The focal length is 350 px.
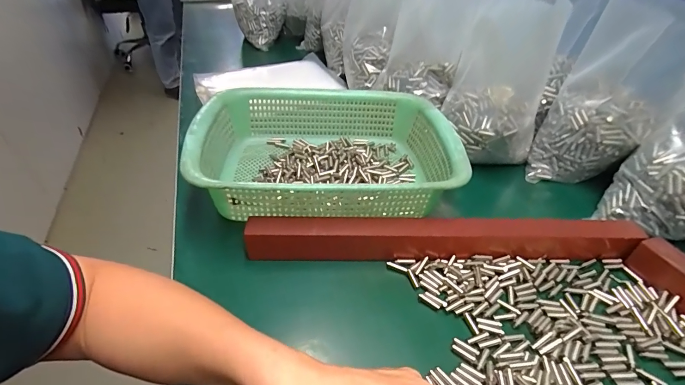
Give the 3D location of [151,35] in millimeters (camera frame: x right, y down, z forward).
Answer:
(-1092, -897, 1993)

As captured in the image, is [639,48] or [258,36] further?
[258,36]

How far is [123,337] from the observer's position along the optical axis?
0.803 ft

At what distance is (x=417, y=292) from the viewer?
33.0 centimetres

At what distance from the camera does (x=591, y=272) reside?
0.35m

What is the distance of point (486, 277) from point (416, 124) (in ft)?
0.77

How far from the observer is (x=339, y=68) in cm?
71.4

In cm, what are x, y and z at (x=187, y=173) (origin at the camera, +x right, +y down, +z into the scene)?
(-14.0, -1.7, 31.7)

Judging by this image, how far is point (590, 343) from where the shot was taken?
0.29 m

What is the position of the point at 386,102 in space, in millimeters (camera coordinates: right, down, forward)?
(62, -128, 492)

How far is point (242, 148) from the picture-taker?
1.568 feet

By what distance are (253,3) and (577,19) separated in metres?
0.65

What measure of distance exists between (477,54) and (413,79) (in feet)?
0.32

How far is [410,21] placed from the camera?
49.1 centimetres

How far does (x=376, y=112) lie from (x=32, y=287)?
1.360 ft

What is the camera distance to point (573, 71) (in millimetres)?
457

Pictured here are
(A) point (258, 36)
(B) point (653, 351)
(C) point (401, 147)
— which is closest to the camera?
(B) point (653, 351)

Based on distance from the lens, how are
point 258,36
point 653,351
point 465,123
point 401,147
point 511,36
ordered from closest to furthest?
point 653,351
point 511,36
point 465,123
point 401,147
point 258,36

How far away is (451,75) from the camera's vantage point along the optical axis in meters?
0.51

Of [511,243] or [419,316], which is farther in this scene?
[511,243]

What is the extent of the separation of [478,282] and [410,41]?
352 mm

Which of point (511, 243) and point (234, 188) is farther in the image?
point (511, 243)

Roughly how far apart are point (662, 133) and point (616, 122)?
0.04 m
